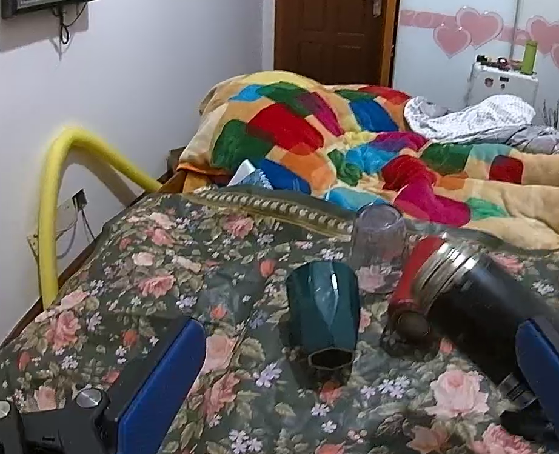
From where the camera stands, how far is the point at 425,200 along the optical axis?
675mm

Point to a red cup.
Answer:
(404, 286)

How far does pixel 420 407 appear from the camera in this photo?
0.287 meters

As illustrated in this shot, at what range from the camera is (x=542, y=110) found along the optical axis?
1.773 metres

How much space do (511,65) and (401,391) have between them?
1.967 m

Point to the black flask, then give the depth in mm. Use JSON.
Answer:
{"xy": [476, 302], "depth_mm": 185}

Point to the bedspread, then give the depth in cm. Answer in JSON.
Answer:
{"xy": [300, 430], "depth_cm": 28.6}

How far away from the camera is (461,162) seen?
2.666 ft

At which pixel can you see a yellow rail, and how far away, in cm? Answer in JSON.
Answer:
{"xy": [49, 207], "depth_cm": 106.1}

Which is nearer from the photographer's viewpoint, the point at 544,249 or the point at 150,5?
the point at 544,249

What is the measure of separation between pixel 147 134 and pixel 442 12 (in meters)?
1.733

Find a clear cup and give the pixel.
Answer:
(379,233)

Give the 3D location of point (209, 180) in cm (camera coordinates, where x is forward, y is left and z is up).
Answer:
(90.1, 17.4, 11.0)

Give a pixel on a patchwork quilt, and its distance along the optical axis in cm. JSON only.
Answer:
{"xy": [361, 151], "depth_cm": 92.5}

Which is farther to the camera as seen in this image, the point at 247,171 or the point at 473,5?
the point at 473,5

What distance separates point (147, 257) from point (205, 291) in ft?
0.437

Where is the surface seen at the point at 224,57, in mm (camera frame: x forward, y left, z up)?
(2244, 398, 1085)

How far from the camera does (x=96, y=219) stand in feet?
4.575

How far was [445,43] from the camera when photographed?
1.831 meters

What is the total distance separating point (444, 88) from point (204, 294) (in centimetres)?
206.0

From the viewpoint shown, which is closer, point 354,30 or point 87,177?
point 87,177

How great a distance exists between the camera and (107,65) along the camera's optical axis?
127.2cm

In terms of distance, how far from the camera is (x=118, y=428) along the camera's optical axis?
73mm
